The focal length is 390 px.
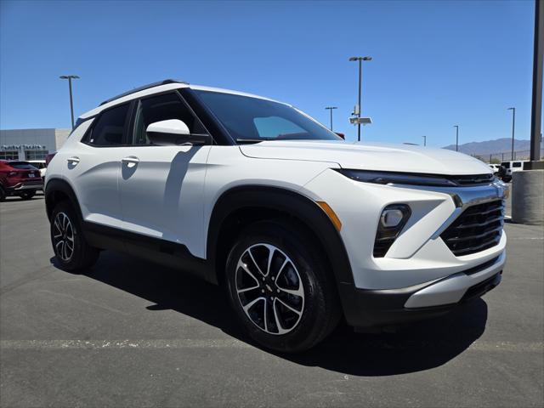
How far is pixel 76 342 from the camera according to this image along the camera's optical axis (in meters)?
2.81

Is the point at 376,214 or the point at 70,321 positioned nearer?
the point at 376,214

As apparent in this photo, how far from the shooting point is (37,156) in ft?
208

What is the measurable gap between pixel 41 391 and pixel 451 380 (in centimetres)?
235

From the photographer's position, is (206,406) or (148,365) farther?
(148,365)

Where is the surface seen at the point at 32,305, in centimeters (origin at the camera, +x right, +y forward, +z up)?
(-217, 358, -92)

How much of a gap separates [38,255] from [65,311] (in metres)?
2.63

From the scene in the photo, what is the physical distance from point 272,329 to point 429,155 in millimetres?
1471

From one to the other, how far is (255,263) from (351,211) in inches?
30.8

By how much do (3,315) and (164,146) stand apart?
2005 mm

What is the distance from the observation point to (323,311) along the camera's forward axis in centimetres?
229

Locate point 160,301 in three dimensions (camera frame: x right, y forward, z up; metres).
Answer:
(-1.02, 3.59, -0.89)

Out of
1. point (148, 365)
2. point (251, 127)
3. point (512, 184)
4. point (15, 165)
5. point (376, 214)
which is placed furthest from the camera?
point (15, 165)

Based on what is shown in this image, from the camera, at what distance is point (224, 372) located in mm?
2387

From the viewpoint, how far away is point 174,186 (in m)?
3.02

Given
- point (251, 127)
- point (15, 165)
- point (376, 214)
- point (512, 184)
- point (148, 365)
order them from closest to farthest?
point (376, 214) < point (148, 365) < point (251, 127) < point (512, 184) < point (15, 165)

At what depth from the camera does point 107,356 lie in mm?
2602

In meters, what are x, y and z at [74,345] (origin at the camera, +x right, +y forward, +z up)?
(-1.39, 2.77, -1.00)

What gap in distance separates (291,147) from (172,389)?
1.60m

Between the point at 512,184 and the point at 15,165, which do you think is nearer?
the point at 512,184

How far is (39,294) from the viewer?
386 cm

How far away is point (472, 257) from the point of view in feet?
7.34

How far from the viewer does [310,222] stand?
2254 millimetres
